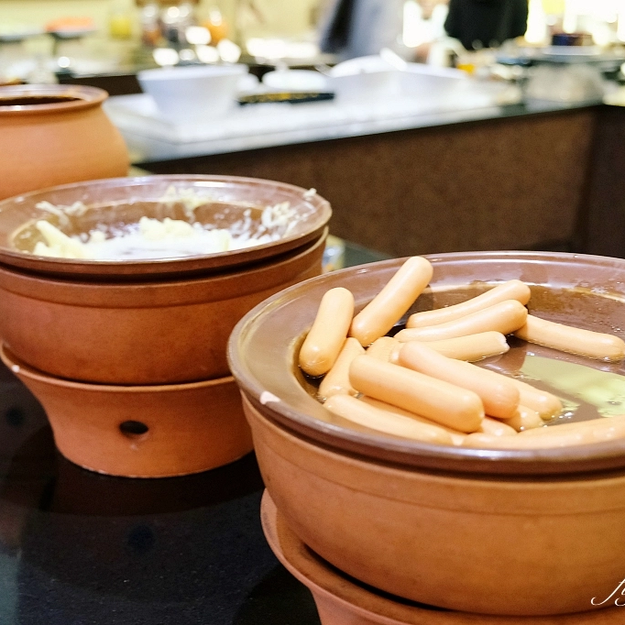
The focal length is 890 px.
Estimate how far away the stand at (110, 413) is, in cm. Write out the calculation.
Opposite edges: (2, 360), (240, 396)
Real size: about 26.3 cm
Size in pixels = sqrt((240 - 2)^2 + (396 - 360)^2) = 241 px
Depth = focal length * real size / size in pixels = 890 * 26.3 / 241 = 97.1 cm
